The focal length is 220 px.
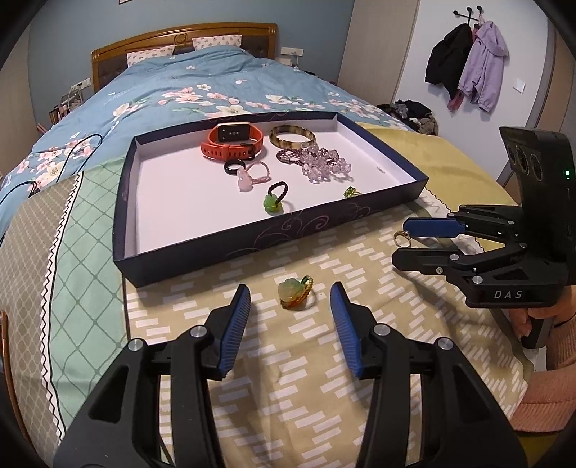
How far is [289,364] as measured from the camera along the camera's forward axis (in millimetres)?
108

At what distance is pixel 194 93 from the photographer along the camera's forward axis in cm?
59.4

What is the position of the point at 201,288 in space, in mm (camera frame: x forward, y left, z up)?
(131, 57, -36)

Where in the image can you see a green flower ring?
(274,198)

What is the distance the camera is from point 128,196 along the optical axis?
0.489 feet

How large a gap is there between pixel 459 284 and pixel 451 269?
0.041 feet

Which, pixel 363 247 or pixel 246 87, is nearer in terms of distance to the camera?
pixel 363 247

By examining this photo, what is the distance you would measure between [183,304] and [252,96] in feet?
2.685

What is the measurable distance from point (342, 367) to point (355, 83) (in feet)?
8.552

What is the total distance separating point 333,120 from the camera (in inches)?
12.44

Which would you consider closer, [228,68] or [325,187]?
[325,187]

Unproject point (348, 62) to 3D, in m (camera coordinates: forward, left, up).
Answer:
(1.907, -0.660, 1.922)

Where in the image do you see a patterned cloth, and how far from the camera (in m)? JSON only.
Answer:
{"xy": [288, 378], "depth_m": 0.102}

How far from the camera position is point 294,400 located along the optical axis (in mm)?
93

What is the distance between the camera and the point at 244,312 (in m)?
0.108

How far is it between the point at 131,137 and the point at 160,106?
165 millimetres

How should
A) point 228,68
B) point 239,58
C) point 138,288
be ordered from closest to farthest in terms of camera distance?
1. point 138,288
2. point 228,68
3. point 239,58

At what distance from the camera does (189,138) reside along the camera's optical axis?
23.4 centimetres

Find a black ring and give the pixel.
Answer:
(235, 167)

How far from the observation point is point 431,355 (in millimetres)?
62

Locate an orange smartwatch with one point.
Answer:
(232, 144)

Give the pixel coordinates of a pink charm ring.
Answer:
[252,175]

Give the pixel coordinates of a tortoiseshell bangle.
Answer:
(292, 135)
